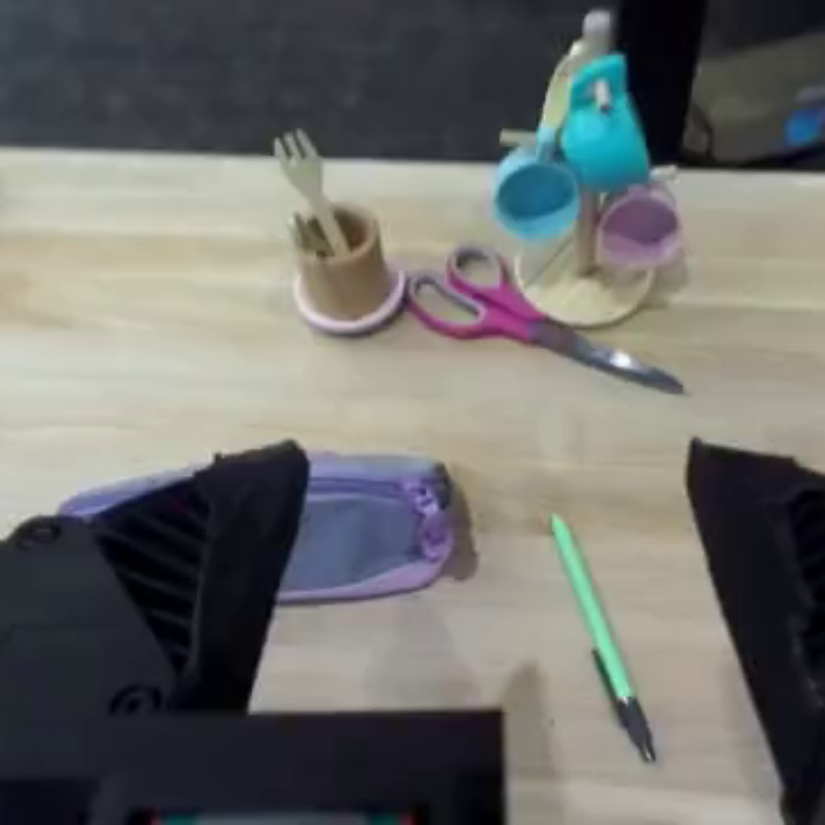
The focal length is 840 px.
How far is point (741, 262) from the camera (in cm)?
61.5
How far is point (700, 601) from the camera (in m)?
0.49
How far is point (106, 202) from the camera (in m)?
0.68
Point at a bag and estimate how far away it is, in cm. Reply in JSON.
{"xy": [376, 528], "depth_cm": 45.4}
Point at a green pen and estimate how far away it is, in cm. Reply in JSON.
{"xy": [606, 651], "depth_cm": 47.1}
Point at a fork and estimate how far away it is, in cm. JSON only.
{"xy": [305, 182], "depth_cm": 55.2}
